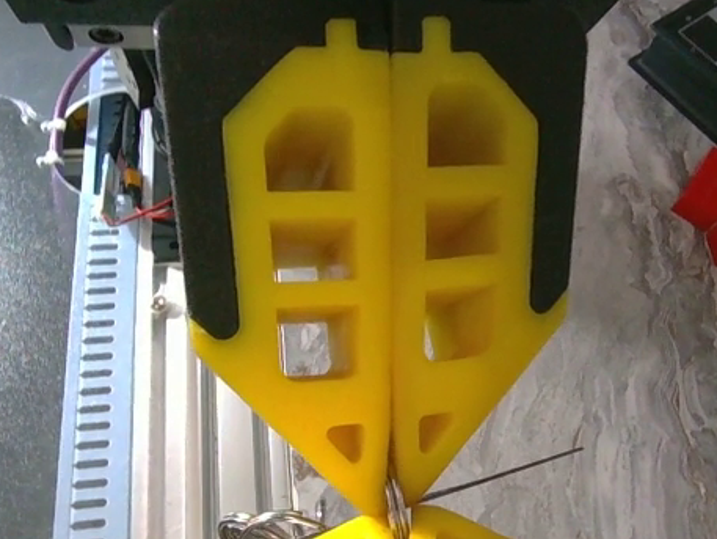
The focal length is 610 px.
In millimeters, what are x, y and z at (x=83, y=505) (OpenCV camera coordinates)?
(-154, 132, 342)

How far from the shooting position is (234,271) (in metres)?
0.076

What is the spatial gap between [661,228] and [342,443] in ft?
1.468

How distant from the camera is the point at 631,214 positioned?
0.464 meters

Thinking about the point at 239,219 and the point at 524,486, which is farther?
the point at 524,486

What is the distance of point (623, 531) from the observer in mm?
354

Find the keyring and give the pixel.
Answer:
(267, 531)

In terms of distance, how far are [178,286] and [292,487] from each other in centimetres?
14.9

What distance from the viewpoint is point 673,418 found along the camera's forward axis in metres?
0.391

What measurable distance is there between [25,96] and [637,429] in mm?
488

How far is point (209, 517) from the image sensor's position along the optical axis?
34.2 cm

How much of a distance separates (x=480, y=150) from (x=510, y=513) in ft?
1.068

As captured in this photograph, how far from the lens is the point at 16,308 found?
39.2 centimetres

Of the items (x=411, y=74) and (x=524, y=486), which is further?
(x=524, y=486)

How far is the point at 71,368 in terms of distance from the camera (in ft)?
1.238

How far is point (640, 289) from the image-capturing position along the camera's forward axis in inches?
17.09

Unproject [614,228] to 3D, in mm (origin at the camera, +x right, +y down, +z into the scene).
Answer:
(194, -31, 456)

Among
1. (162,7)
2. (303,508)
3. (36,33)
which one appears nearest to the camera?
(162,7)
